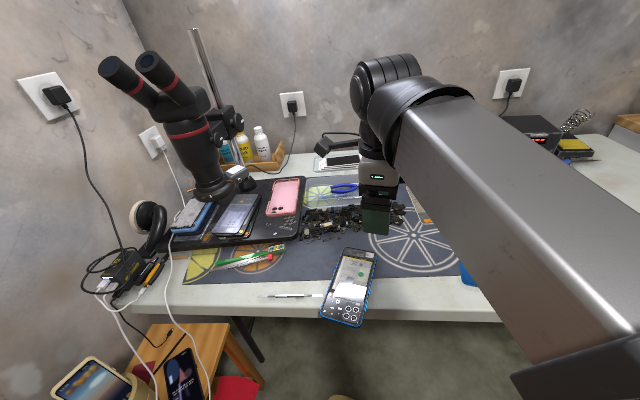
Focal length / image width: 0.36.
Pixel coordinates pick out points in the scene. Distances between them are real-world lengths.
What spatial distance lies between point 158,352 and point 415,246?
2.485ft

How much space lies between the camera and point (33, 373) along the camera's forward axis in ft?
1.661

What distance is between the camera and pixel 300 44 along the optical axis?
769mm

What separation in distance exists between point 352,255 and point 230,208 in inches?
13.70

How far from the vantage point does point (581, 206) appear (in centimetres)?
13.3

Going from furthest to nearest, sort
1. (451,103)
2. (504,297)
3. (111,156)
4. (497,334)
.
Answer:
(497,334) → (111,156) → (451,103) → (504,297)

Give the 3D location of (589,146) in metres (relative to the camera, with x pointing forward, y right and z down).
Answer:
(0.774, 0.838, -0.166)

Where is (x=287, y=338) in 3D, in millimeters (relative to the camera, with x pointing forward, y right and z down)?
(1151, -150, 640)

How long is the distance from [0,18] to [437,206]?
84.1 centimetres

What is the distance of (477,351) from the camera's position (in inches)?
40.19

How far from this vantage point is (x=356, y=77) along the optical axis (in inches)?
11.32

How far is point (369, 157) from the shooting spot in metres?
0.335

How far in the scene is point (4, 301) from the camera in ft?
1.539

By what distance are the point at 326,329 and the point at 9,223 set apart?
1.084 meters

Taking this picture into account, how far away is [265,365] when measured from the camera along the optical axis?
1.071 m

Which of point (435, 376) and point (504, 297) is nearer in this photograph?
point (504, 297)

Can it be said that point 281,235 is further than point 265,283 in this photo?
Yes

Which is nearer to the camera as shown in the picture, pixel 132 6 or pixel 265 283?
pixel 265 283

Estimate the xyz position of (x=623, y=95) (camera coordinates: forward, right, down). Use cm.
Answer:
(77.8, 94.9, -32.7)

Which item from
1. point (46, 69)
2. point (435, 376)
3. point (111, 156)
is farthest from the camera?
point (435, 376)

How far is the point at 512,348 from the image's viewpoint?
101.5cm

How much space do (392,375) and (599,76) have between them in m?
1.230

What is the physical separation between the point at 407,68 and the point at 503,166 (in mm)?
173
